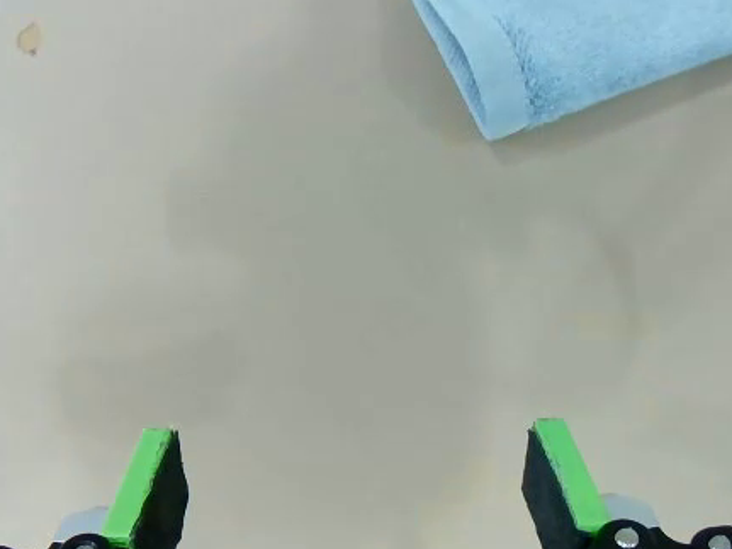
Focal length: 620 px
- How far does the spot at 315,158 lie from the point of view of this shot?
(A) 5.9 inches
(B) 10.6 inches
(C) 3.2 inches
(D) 1.8 inches
- B
- Which is nearer in depth, the spot at 372,136 or the spot at 603,510?
(A) the spot at 372,136
(B) the spot at 603,510
- B
- What is the depth value of the spot at 185,259?
(A) 11.0 inches
(B) 1.4 inches
(C) 5.5 inches
(D) 2.7 inches
- A
- Tell me the distance between the spot at 603,510 and the spot at 315,158.
(A) 12.2 inches
(B) 8.0 inches
- B
